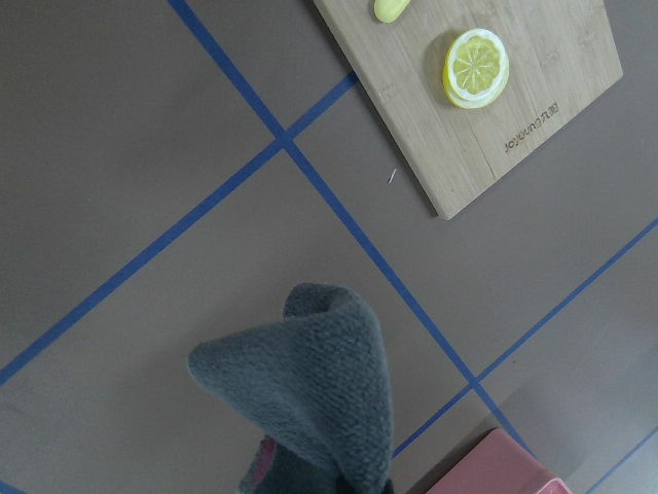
**Where along the depth axis is point column 490, row 349, counting from the camera? (Unit: centimetres)**
58.7 cm.

**Tell me the distance from the viewpoint to point column 386, row 322. (Unit: centimetres)**
51.4 cm.

**Straight-line distance, point column 490, row 349 to point column 140, row 179? (Unit: centimetres)**
44.3 cm.

**Distance of point column 281, row 162 from camera < 50 cm? (yes/no)**
Yes.

**Estimate, in the real 3D scene, the distance from point column 468, row 292 to point column 281, row 162. (Unit: centimetres)**
26.7 cm.

**Need to know the nearer one: point column 33, row 216 or point column 161, row 296.**
Point column 33, row 216.

